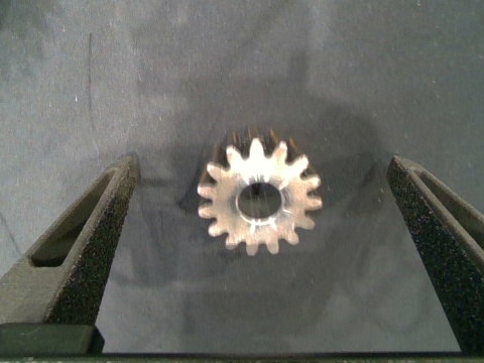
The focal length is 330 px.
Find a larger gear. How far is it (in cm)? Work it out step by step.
Position in the image: (257, 170)
Endpoints: (208, 198), (310, 194)
Size in the image = √((310 - 208)² + (198 - 194)²) = 102 px
Physical size ≈ 3.3 cm
Depth = focal length × physical size / size in the image = 330 × 3.3 / 102 = 10.7 cm
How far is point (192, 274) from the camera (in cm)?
15.1
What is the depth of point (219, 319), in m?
0.161
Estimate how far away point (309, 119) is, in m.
0.123
